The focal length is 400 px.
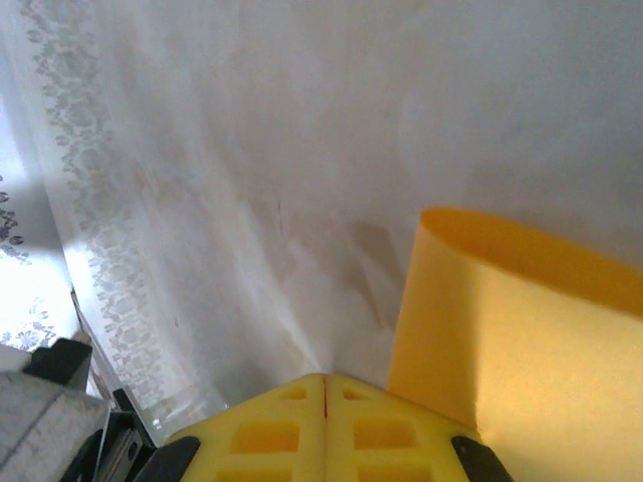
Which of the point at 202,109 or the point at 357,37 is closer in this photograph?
the point at 357,37

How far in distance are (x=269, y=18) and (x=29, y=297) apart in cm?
61.1

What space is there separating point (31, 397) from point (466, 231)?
86mm

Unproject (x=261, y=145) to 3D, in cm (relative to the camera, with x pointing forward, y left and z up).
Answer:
(9.0, 1.4, 2.3)

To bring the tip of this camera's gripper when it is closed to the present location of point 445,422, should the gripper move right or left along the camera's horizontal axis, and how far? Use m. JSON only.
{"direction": "right", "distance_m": 0.021}

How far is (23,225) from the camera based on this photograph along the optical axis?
19.68 inches

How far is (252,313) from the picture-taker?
120mm

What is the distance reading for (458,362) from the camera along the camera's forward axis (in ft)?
0.21

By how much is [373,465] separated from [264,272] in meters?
0.06

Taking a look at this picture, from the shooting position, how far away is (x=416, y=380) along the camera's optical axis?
0.237ft

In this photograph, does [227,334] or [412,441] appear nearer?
[412,441]

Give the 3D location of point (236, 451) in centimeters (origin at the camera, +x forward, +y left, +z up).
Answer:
(6.4, 1.4, -3.4)

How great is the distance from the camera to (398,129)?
61 mm

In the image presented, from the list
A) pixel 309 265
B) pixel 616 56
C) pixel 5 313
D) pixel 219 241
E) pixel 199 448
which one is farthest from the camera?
pixel 5 313

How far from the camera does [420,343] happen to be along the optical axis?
0.07 m

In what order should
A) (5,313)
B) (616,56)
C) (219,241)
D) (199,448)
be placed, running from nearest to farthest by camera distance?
(616,56), (199,448), (219,241), (5,313)

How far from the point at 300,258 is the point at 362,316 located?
0.067 feet

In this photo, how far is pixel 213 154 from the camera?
11.0 cm

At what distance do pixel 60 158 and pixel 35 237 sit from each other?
4.85 inches

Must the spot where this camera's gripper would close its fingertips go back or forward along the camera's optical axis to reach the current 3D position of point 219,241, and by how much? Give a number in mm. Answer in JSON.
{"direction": "forward", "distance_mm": 30}

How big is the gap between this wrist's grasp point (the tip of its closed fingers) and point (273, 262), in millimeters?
34

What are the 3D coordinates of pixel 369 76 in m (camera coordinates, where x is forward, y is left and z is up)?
(0.062, -0.007, 0.027)

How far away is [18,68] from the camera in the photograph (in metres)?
0.42

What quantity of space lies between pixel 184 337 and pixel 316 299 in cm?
11.7

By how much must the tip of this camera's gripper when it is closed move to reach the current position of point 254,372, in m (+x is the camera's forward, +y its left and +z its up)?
(0.038, 0.023, -0.007)

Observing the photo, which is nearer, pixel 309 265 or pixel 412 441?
pixel 412 441

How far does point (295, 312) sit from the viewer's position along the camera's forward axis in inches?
3.95
